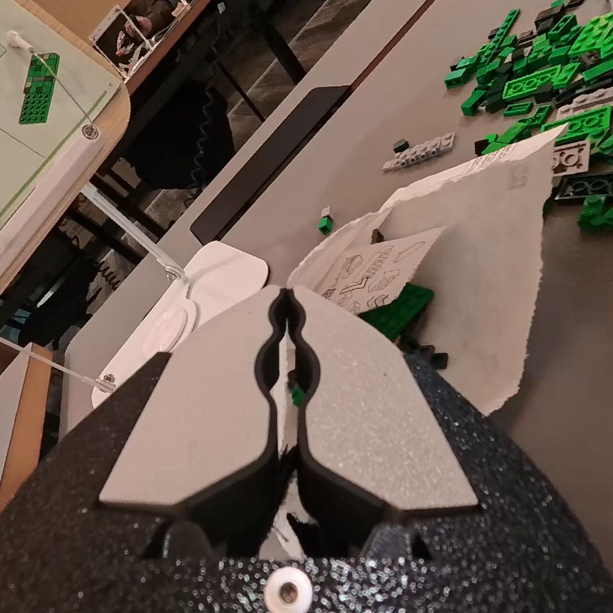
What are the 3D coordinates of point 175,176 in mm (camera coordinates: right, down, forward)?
(-625, -605, 1840)

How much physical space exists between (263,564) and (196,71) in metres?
1.776

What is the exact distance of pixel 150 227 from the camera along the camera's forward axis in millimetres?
1913

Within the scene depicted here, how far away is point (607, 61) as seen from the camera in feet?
0.802

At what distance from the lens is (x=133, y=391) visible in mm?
82

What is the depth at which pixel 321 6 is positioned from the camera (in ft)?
12.419

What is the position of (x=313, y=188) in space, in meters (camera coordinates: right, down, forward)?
(0.003, -0.115, 0.394)

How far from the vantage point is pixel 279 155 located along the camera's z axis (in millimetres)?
491

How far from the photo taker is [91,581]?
0.167 ft

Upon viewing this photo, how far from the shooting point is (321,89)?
0.526 metres

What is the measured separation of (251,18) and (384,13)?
5.401 ft

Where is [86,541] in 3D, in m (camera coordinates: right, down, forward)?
(-0.033, 0.035, 0.056)

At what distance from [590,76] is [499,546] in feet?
0.931

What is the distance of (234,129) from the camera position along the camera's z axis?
3.407 metres

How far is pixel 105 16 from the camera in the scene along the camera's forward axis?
131.6 cm
